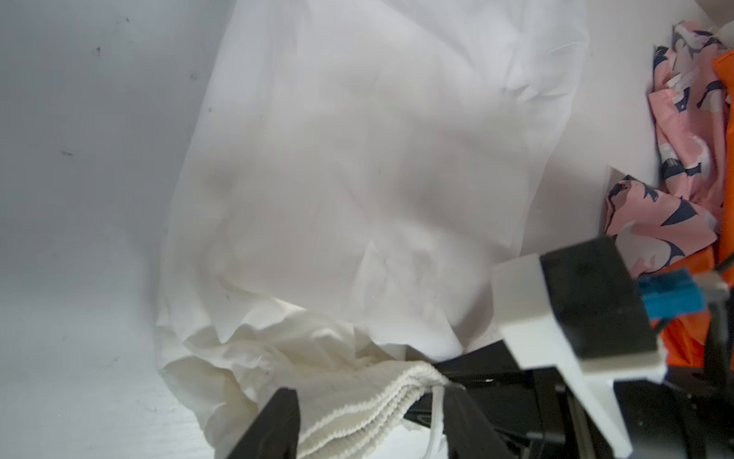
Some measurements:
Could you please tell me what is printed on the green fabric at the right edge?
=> The printed fabric there is pink, not green; it has dark and white shapes.
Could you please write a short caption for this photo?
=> A black and white robot gripper reaches toward fabric lying on a pale surface.
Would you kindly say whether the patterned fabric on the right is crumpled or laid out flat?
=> It's crumpled.
Roughly how far is the pink patterned shorts at pixel (675, 143) from the spot at (3, 110) in the actual scene (centimetres)? Round it.
=> 62 cm.
Tell me the distance between the camera and the pink patterned shorts at pixel (675, 143). [centimetres] Round it.
=> 40 cm.
